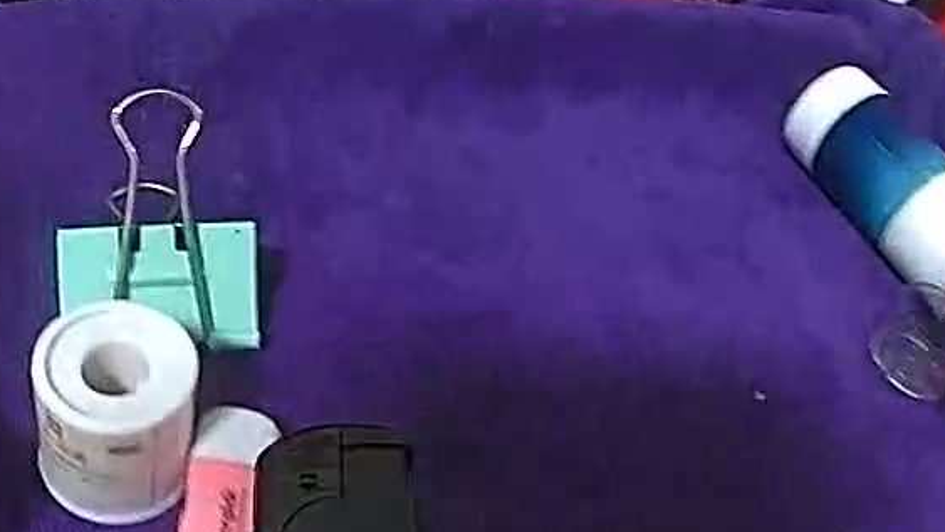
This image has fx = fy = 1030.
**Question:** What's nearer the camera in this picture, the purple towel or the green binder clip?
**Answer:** the green binder clip

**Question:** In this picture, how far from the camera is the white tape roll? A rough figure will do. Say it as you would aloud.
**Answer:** one hundred seventy-seven millimetres

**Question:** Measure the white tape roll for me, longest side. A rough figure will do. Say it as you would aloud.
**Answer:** forty millimetres

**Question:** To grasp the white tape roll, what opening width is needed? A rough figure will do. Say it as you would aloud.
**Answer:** twenty-six millimetres

